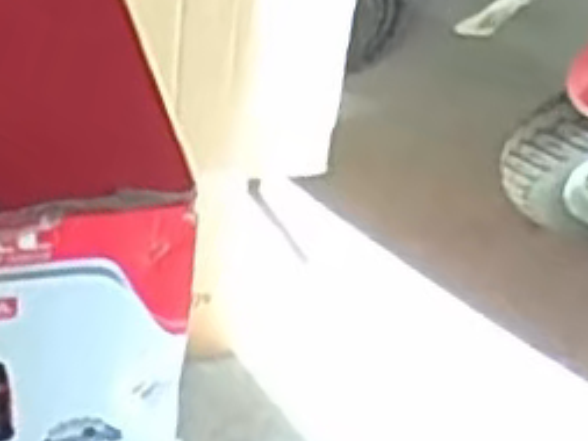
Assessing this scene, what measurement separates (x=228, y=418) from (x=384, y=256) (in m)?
0.274

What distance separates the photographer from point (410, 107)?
5.850 feet

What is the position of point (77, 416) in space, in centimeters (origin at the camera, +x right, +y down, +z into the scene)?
(-12.5, 11.3, 79.0)

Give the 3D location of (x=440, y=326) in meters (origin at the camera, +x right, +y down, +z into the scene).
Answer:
(0.156, 0.113, 1.490)

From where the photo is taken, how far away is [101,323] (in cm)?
73.6

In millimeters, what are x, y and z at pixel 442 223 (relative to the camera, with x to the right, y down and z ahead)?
(174, 4, 1623)

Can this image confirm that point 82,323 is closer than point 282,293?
Yes

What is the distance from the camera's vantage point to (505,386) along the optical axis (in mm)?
1434

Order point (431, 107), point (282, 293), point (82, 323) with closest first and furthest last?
point (82, 323), point (282, 293), point (431, 107)

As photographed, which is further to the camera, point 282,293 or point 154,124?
point 282,293

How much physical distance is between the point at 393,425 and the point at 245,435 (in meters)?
0.219

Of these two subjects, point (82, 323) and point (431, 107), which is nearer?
point (82, 323)

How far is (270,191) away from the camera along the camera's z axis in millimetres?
1505

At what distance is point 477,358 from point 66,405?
0.754m

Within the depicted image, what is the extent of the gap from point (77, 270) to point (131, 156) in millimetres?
78

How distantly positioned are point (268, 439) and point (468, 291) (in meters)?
0.368

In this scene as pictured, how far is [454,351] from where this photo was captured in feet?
4.845

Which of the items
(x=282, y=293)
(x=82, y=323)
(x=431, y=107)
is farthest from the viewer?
(x=431, y=107)

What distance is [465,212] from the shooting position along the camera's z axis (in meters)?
1.651

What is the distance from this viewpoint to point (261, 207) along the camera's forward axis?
1.498 meters

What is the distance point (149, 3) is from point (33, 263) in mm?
448

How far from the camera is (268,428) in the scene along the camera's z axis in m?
1.308

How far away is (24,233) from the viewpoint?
681mm
